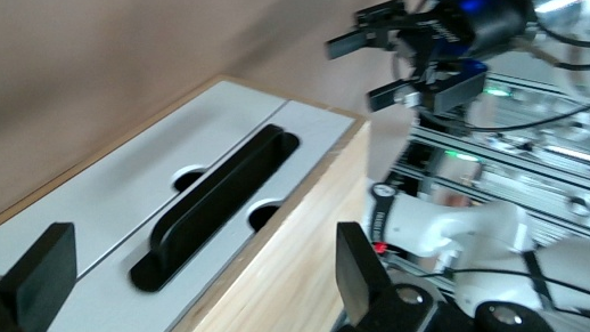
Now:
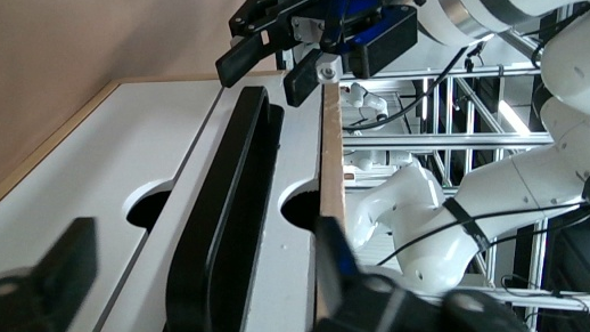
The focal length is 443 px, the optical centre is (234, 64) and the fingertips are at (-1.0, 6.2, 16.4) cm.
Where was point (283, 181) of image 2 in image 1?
[263, 195]
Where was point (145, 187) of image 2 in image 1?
[190, 167]
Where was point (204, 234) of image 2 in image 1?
[178, 213]
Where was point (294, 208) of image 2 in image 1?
[258, 214]
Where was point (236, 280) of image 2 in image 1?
[195, 241]
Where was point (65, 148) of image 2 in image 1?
[161, 124]
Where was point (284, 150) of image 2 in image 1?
[280, 173]
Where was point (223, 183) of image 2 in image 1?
[213, 183]
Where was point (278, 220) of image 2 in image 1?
[242, 218]
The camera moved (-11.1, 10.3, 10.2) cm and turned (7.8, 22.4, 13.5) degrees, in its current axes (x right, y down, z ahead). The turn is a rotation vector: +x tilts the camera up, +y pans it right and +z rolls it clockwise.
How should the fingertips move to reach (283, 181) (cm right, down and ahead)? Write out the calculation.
In image 1: (263, 195)
Lens distortion: small
With the camera's turn undone = (263, 195) rotated by (-7.8, -22.4, -13.5) degrees = (124, 281)
Shift in x = 124 - 283 = -159 px
Pixels from centre = 124 - 234 = -110 px
Depth = (focal length * move right - pixels from centre * move ahead) / shift = (443 * (-11.1) - (-110) * 10.2) / (-159) = (-4917.3 - (-1122)) / (-159) = -3795.3 / (-159) = 23.9 cm
Right of the camera = (x - centre x) * depth / focal length = (283 - 234) * 23.9 / 443 = 2.6 cm
Down from the camera = (y - centre y) * depth / focal length = (181 - 64) * 23.9 / 443 = 6.3 cm
Offset = (right, down, depth) - fingertips = (2.6, 6.3, 23.9) - (-1.0, 6.2, 16.4) = (3.6, 0.1, 7.5) cm
If I closed now, would that point be between the fingertips? no
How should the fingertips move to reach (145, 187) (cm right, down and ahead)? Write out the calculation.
In image 1: (190, 167)
Lens distortion: small
With the camera's turn undone = (190, 167) rotated by (-7.8, -22.4, -13.5) degrees = (32, 281)
Shift in x = 32 - 145 = -113 px
Pixels from centre = 32 - 234 = -202 px
Depth = (focal length * move right - pixels from centre * move ahead) / shift = (443 * (-11.1) - (-202) * 10.2) / (-113) = (-4917.3 - (-2060.4)) / (-113) = -2856.9 / (-113) = 25.3 cm
Right of the camera = (x - centre x) * depth / focal length = (145 - 234) * 25.3 / 443 = -5.1 cm
Down from the camera = (y - centre y) * depth / focal length = (187 - 64) * 25.3 / 443 = 7.0 cm
Offset = (right, down, depth) - fingertips = (-5.1, 7.0, 25.3) - (-1.0, 6.2, 16.4) = (-4.1, 0.8, 8.9) cm
If I closed now, would that point be between the fingertips? no
